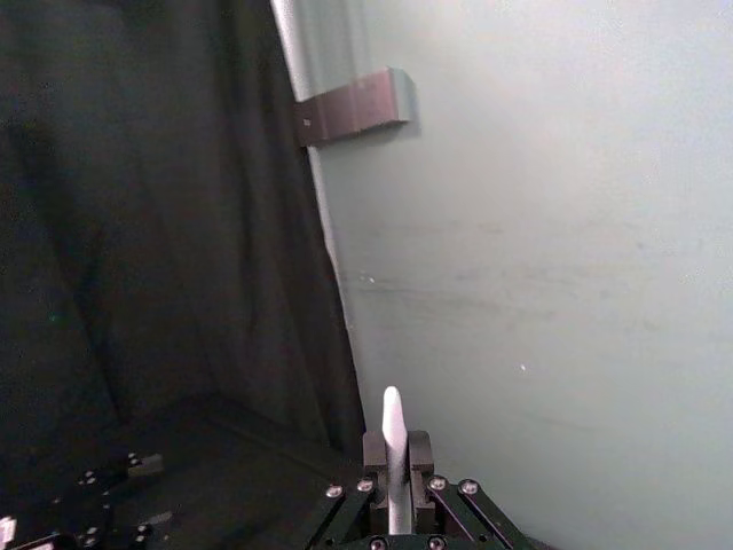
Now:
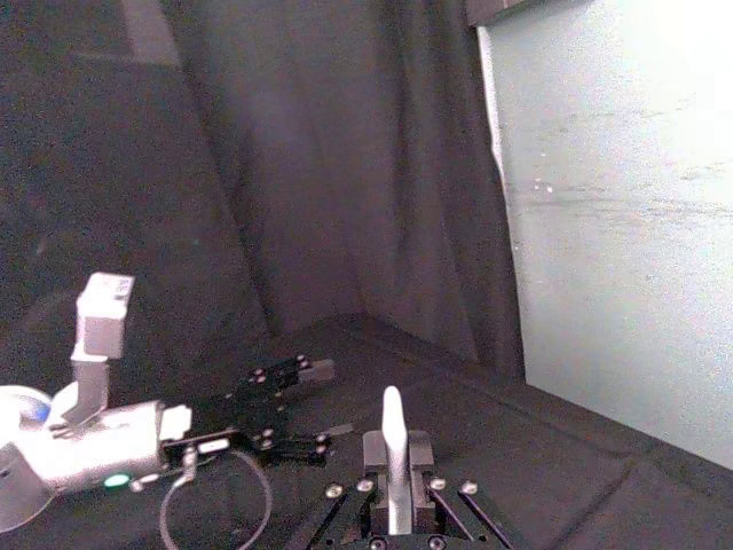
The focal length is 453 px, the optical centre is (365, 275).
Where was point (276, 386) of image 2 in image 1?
[104, 486]
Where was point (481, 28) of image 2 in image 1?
[311, 148]
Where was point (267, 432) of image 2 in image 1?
[91, 530]
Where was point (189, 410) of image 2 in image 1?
[13, 521]
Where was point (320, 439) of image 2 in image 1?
[141, 529]
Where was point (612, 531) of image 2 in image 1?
out of view
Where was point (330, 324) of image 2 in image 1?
[181, 407]
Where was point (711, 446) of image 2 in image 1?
[498, 482]
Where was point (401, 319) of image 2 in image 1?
[252, 395]
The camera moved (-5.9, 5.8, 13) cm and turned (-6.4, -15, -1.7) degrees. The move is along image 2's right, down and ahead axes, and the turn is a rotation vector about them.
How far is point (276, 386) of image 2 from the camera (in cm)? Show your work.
Same point in image 1: (104, 486)
Lens distortion: small
Corrected for the turn = (104, 486) rotated by (6.4, 15, 1.7) degrees = (247, 404)
Disparity in x = 247 - 276 = -29 px
Pixels from centre = 247 - 365 = -118 px
Depth = (focal length · move right - pixels from centre · move ahead) / disparity = (453 · (-5.9) - (-118) · 13) / (-29) = (-2672.7 - (-1534)) / (-29) = -1138.7 / (-29) = 39.3 cm
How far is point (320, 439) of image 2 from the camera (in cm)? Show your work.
Same point in image 1: (141, 529)
Lens distortion: small
Corrected for the turn = (141, 529) rotated by (6.4, 15, 1.7) degrees = (276, 444)
Disparity in x = 276 - 320 = -44 px
Pixels from centre = 276 - 365 = -89 px
Depth = (focal length · move right - pixels from centre · move ahead) / disparity = (453 · (-5.9) - (-89) · 13) / (-44) = (-2672.7 - (-1157)) / (-44) = -1515.7 / (-44) = 34.4 cm
